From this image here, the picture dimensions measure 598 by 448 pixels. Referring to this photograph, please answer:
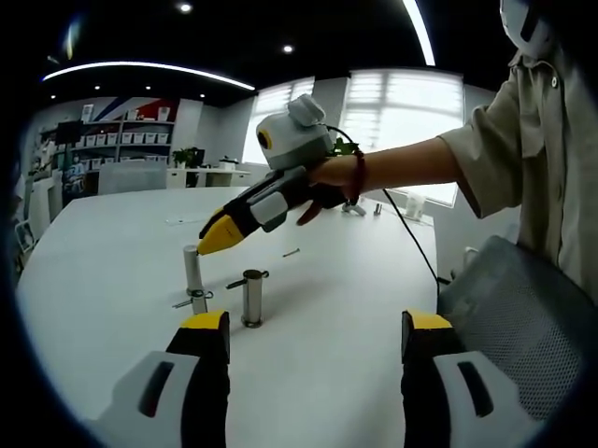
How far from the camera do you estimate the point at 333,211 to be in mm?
939

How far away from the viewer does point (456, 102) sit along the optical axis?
1.612 m

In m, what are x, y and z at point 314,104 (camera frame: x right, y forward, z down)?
(0.002, 0.177, -0.129)

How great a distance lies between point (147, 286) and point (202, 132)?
229.66 inches

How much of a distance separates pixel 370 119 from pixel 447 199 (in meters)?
1.460

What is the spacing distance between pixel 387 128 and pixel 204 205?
2.453m

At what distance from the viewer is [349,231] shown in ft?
2.109

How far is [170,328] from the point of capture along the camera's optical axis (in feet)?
0.491

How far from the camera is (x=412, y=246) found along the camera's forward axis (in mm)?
601

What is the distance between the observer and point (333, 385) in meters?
0.136

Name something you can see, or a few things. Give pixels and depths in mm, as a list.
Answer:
- bare pin (191,265): 201 mm

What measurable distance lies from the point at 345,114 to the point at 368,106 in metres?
0.381

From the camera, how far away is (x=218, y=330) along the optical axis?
0.081 metres

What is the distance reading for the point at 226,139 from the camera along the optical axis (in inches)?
176.98

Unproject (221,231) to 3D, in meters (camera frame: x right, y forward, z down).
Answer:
(-0.087, 0.177, 0.003)

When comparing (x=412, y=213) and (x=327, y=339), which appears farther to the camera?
(x=412, y=213)

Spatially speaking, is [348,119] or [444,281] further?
[348,119]

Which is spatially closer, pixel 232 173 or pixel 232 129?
pixel 232 173
